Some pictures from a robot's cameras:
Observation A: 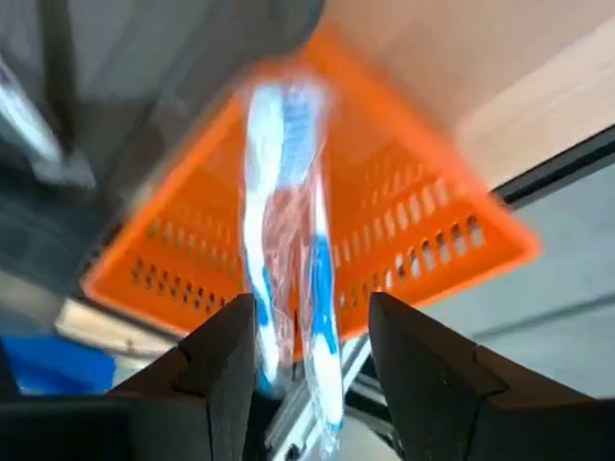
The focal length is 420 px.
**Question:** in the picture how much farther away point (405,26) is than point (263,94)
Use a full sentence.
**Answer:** The depth offset of point (405,26) relative to point (263,94) is 1.8 inches.

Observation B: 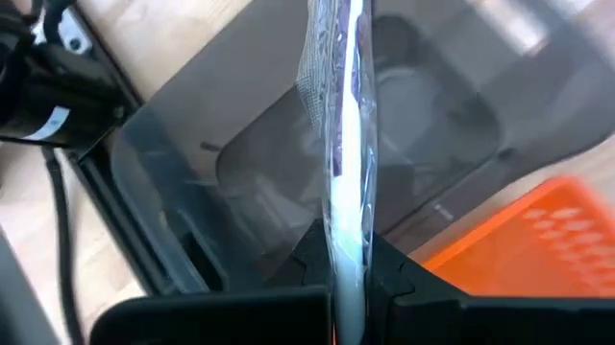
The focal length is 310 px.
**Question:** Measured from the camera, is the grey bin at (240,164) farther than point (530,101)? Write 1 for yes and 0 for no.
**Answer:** 1

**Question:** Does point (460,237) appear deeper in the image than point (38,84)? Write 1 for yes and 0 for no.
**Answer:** 1

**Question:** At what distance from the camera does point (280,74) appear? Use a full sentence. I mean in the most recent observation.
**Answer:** Point (280,74) has a depth from the camera of 9.0 inches.

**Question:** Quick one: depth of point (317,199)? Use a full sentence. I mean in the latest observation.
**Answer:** The picture puts point (317,199) at a depth of 8.6 inches.

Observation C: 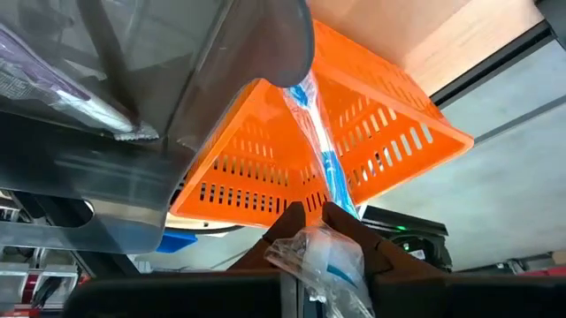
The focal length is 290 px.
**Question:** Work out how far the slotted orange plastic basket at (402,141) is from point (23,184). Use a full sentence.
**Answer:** The direct distance between the slotted orange plastic basket at (402,141) and point (23,184) works out to 8.9 inches.

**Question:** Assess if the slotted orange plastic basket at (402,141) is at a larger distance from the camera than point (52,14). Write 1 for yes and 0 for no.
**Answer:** 1

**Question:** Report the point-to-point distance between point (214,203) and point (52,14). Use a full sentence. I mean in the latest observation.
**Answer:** In the real scene, point (214,203) and point (52,14) are separated by 5.4 inches, point to point.

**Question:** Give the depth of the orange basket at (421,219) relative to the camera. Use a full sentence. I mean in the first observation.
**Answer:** In camera coordinates, the orange basket at (421,219) has a depth of 7.3 inches.

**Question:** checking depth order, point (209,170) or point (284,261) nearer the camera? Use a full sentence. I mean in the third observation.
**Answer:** Of point (209,170) and point (284,261), the camera is closer to point (284,261).

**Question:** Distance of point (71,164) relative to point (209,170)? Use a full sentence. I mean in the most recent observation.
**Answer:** The distance separating point (209,170) and point (71,164) is roughly 3.4 inches.

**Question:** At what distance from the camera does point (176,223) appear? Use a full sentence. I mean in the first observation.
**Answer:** Point (176,223) has a depth from the camera of 8.5 inches.

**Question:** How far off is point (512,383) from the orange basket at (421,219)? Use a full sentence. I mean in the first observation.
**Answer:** The real-world distance between the orange basket at (421,219) and point (512,383) is approximately 5.0 inches.

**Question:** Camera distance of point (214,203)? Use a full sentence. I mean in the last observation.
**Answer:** The distance between the lens and point (214,203) is 8.2 inches.

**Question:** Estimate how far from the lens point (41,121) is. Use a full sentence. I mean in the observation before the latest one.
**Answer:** Measured from the camera, point (41,121) is 7.2 inches away.

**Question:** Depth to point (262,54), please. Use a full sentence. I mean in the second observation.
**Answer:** Seen from the camera, point (262,54) lies at a depth of 9.2 inches.

